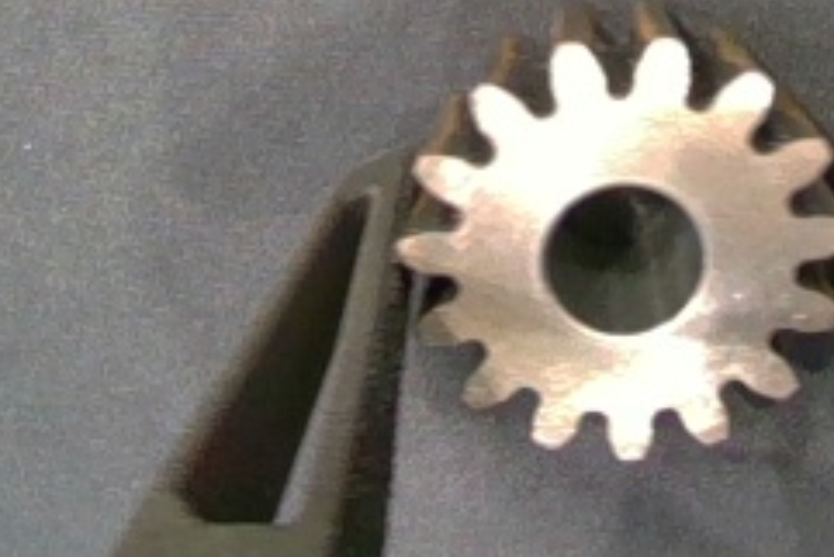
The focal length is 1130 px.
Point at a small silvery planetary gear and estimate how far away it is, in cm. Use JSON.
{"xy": [624, 247], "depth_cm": 12.4}
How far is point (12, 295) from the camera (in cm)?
13.6
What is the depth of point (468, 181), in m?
0.105
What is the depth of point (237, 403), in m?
0.087
